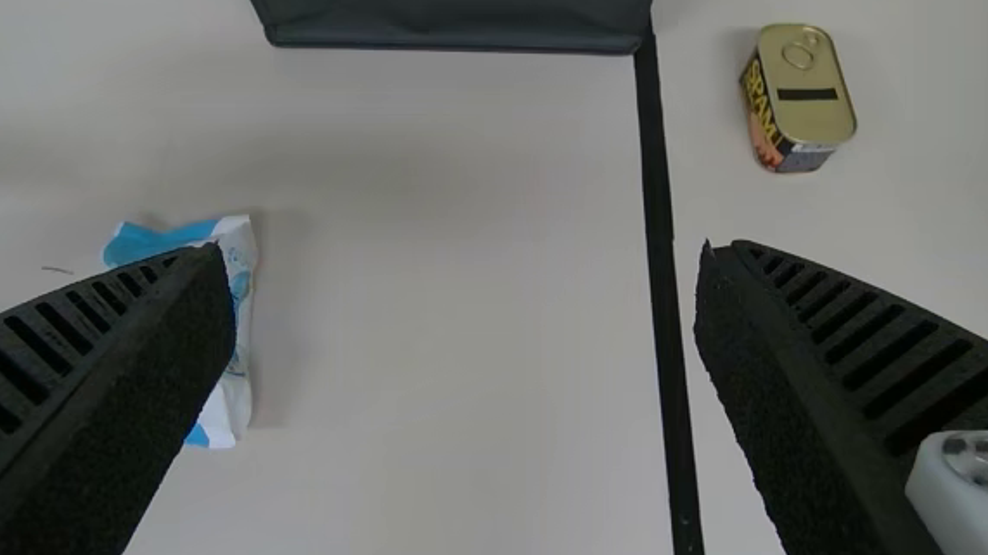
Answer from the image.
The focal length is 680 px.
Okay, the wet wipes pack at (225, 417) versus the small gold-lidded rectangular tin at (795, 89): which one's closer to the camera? The wet wipes pack
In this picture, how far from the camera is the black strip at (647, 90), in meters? ~0.516 m
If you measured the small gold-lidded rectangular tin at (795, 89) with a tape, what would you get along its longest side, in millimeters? ~107 mm
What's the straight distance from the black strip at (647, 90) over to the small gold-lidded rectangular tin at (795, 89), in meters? ~0.105 m
